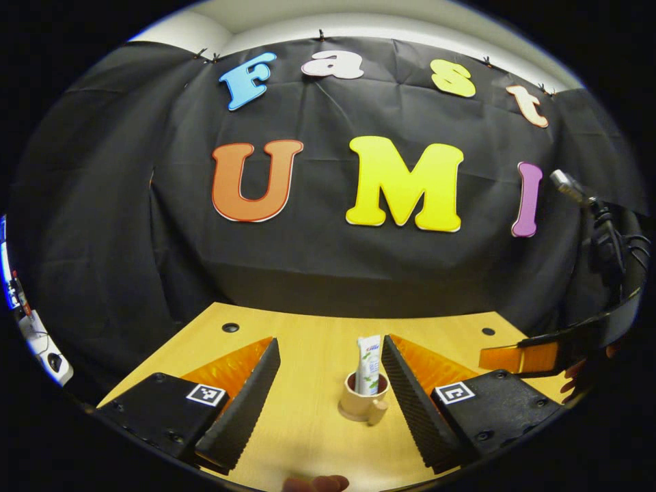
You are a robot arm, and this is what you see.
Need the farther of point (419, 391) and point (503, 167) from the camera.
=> point (503, 167)
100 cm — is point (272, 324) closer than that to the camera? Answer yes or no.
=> yes
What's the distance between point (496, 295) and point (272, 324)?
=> Approximately 78.8 cm.
